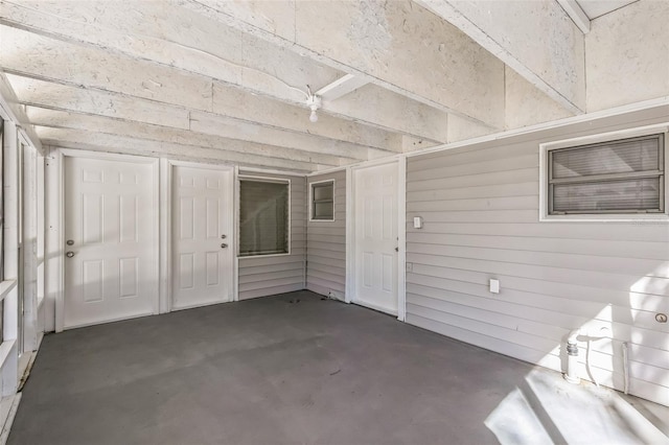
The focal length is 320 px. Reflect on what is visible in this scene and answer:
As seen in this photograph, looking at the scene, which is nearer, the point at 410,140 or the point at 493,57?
the point at 493,57

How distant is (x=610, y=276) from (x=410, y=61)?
226 cm

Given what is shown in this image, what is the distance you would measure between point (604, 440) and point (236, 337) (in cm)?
320

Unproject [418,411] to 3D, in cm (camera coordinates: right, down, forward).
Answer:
(58, 131, 221)

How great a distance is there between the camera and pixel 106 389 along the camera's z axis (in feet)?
8.24

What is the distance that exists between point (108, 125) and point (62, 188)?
1333mm

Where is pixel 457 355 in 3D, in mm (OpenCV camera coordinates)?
(1189, 1290, 3092)

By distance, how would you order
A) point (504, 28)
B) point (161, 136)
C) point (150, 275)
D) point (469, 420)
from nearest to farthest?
point (504, 28) → point (469, 420) → point (161, 136) → point (150, 275)

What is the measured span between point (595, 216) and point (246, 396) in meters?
3.07

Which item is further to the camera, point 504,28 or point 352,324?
point 352,324

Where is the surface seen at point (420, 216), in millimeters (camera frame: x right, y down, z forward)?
(1046, -70, 3873)

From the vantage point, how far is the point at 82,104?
96.5 inches

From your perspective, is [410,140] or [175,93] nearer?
[175,93]

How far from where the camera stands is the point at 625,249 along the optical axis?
2404mm

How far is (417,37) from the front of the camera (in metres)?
1.93

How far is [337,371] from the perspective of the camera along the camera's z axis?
278 centimetres

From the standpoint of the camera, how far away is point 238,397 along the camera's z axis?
2.40 meters

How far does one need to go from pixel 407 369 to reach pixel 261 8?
2.81 m

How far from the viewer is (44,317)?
12.2 ft

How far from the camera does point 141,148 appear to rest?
13.3 feet

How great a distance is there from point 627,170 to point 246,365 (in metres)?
3.52

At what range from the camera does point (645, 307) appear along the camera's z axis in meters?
2.32

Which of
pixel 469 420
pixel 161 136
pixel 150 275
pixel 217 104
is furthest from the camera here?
pixel 150 275
